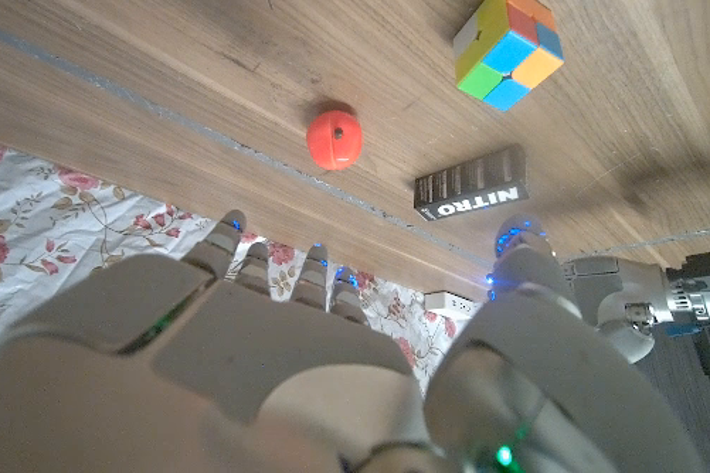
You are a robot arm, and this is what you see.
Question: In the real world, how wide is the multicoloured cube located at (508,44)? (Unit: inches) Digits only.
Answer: 2.6

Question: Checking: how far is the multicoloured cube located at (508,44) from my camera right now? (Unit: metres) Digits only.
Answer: 0.204

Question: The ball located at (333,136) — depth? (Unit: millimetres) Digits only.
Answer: 314

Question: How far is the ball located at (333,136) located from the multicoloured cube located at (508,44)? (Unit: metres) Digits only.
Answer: 0.160

